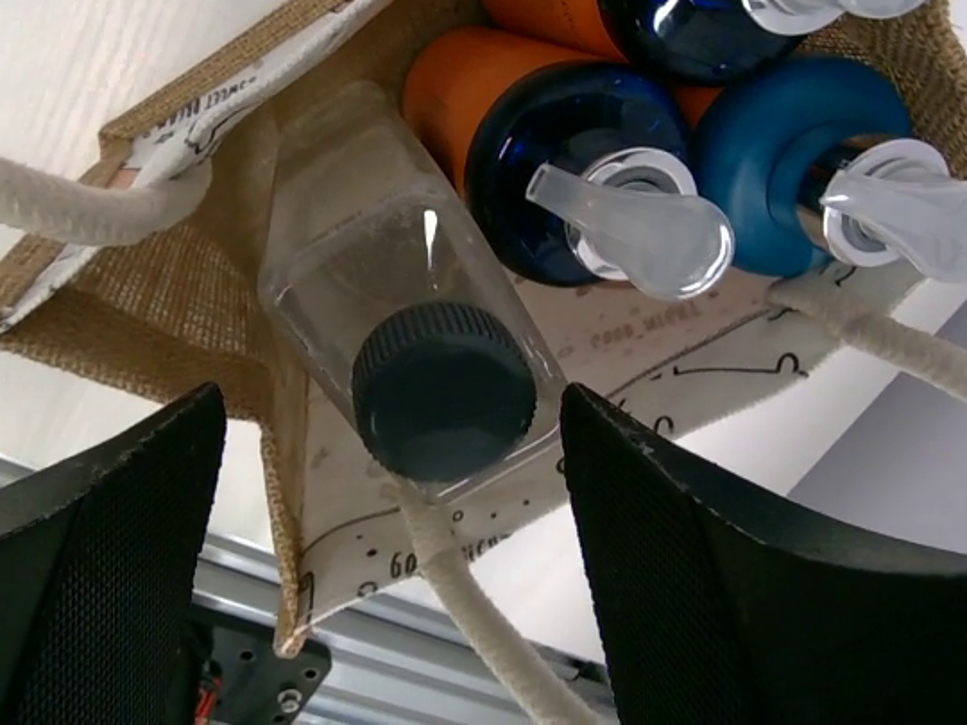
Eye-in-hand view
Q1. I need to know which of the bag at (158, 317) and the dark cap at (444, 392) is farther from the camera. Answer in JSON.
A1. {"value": "bag"}

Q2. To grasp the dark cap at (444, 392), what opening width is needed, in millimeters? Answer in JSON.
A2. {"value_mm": 34}

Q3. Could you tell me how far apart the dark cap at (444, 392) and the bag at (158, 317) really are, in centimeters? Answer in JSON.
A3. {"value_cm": 8.5}

